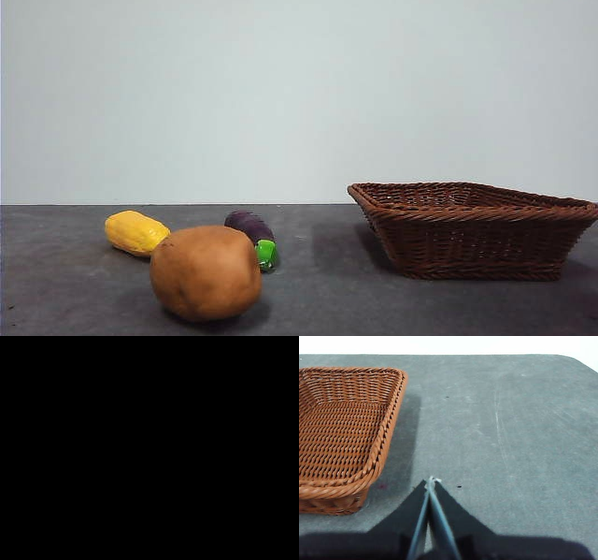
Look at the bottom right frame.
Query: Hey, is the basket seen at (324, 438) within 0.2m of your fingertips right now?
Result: Nope.
